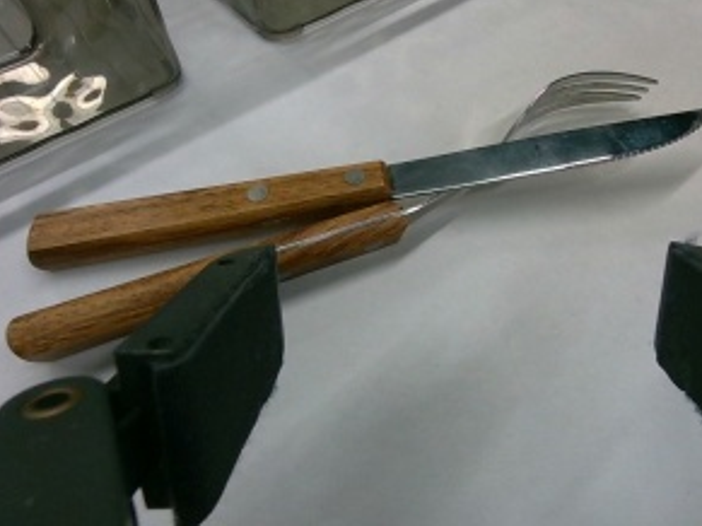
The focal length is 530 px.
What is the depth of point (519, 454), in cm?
12.6
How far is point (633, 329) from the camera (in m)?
0.147
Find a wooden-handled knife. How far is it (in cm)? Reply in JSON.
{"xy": [341, 189], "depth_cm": 14.9}
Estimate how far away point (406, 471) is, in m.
0.122
